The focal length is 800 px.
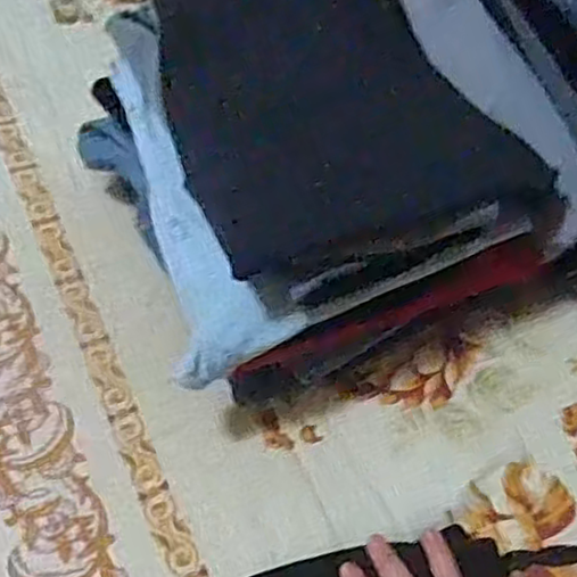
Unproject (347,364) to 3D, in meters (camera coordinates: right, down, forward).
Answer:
(0.051, 0.066, 0.685)

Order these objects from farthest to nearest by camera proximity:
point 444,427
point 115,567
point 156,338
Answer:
1. point 156,338
2. point 444,427
3. point 115,567

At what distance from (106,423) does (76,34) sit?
1.679ft

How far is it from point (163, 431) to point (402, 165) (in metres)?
0.292

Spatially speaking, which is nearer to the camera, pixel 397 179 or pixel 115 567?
pixel 115 567

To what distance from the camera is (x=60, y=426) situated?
65.0cm

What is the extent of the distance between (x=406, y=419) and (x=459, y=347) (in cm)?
8.4

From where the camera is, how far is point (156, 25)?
26.32 inches

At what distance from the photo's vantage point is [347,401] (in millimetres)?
662

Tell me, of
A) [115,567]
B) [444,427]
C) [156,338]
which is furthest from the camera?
[156,338]

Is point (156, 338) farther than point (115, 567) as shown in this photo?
Yes

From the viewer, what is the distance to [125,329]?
709mm

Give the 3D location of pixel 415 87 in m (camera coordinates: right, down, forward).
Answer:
(0.107, -0.168, 0.670)

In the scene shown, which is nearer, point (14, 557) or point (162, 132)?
point (14, 557)

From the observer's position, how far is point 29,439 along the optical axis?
2.111 ft

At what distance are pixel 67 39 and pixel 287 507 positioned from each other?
619 millimetres

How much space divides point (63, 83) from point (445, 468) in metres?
0.591

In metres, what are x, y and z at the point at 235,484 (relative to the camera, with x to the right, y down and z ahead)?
(-0.041, 0.153, 0.621)

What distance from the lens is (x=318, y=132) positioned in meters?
0.668

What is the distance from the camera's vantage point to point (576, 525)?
1.875 feet

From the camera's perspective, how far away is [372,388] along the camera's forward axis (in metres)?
0.666

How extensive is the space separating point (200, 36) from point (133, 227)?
7.93 inches

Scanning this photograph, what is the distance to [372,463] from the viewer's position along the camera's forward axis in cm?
62.7
